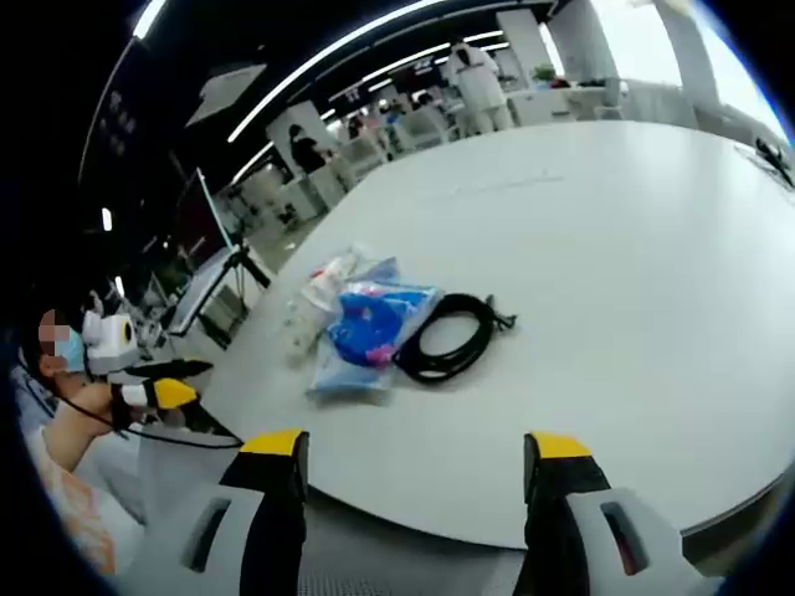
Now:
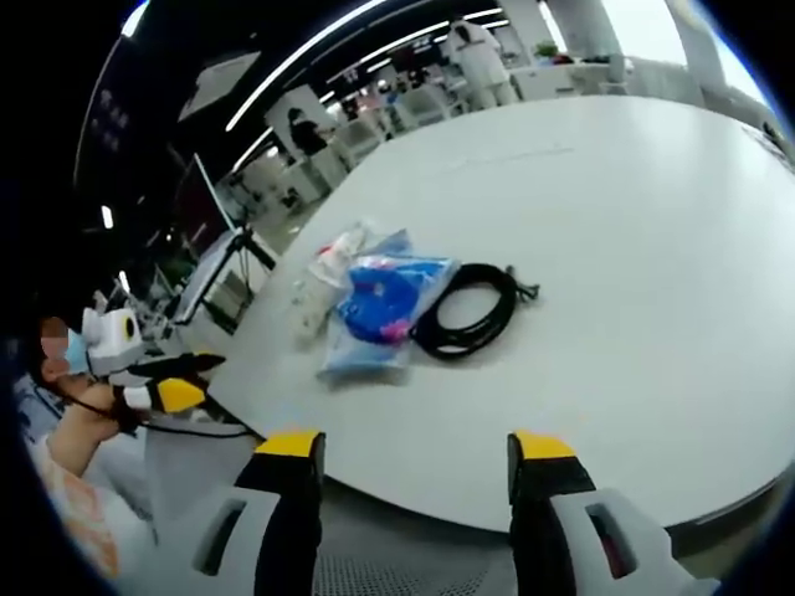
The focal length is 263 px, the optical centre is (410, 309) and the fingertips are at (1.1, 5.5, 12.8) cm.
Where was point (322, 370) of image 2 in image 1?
[310, 389]
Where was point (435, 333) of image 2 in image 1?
[417, 358]
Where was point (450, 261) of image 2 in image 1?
[433, 291]
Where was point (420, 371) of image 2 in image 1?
[402, 394]
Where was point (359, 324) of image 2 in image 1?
[347, 347]
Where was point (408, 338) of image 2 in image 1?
[391, 362]
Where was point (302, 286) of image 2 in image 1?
[295, 308]
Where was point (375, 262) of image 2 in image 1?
[364, 289]
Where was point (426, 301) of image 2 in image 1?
[409, 328]
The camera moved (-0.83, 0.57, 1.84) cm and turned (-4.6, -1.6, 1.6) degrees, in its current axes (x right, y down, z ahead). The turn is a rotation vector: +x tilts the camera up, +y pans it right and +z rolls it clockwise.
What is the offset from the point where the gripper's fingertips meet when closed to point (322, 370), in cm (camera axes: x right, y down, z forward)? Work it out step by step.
Same point in image 1: (310, 389)
Lens distortion: small
Without the rotation = (310, 389) rotated by (4.6, 1.6, -1.6) degrees = (322, 368)
Disparity in y = 368 - 370 = -2 px, too small to triangulate
Depth by eye ~ 27.0 cm
Right of the camera ~ -9.6 cm
Down from the camera ~ 6.7 cm
Offset = (right, down, depth) - fingertips = (-9.6, 6.7, 27.0) - (1.1, 5.5, 12.8) = (-10.7, 1.2, 14.2) cm
Would the fingertips close on that exact spot? no
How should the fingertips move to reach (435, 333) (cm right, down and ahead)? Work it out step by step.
Same point in image 1: (417, 358)
Lens distortion: small
Without the rotation = (417, 358) rotated by (4.6, 1.6, -1.6) degrees = (425, 336)
Disparity in x = 425 - 435 = -10 px
Pixels from centre = 425 - 410 = 15 px
Depth = (focal length * move right - pixels from centre * move ahead) / disparity = (263 * (-0.83) - 15 * 1.84) / (-10) = (-218.29 - 27.6) / (-10) = -245.89 / (-10) = 24.6 cm
Right of the camera = (x - centre x) * depth / focal length = (435 - 410) * 24.6 / 263 = 2.3 cm
Down from the camera = (y - centre y) * depth / focal length = (333 - 309) * 24.6 / 263 = 2.2 cm
Offset = (right, down, depth) - fingertips = (2.3, 2.2, 24.6) - (1.1, 5.5, 12.8) = (1.2, -3.3, 11.8) cm
Would the fingertips close on that exact spot? no
